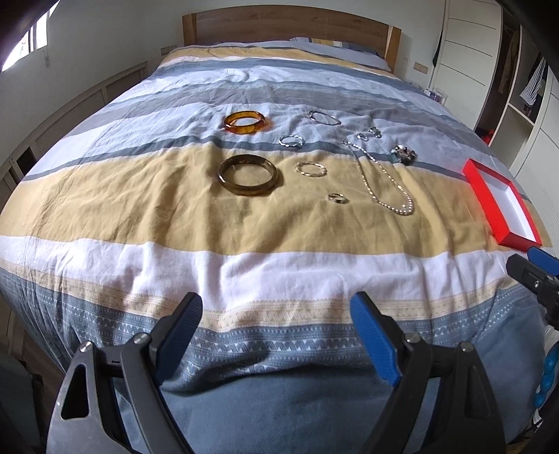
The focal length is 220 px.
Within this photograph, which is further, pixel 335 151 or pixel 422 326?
pixel 335 151

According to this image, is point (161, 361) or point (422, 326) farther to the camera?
point (422, 326)

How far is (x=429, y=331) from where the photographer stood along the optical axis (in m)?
0.15

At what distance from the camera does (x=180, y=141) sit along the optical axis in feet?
0.99

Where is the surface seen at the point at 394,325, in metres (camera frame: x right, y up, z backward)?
(0.051, -0.039, -0.078)

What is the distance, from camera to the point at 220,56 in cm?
99.1

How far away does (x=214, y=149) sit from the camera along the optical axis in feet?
0.94

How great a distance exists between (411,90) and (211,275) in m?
1.31

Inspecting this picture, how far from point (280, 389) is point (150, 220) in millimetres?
207

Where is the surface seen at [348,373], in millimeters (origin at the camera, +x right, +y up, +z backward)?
(57, -110, -139)

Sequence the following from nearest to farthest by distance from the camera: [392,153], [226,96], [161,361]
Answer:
[161,361] < [392,153] < [226,96]

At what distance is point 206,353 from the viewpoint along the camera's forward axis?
13.9cm

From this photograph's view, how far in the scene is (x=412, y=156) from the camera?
0.33m

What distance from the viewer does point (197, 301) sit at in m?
0.10

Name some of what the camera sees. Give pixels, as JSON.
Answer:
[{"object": "dark brown bangle", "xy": [247, 175]}, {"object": "amber bangle", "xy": [246, 121]}, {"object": "empty red box", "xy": [500, 203]}, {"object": "small ring", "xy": [337, 198]}, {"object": "pearl necklace", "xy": [383, 181]}]

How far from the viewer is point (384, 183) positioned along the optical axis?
10.74 inches

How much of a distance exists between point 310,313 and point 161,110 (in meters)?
0.55

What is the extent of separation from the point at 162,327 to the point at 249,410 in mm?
99
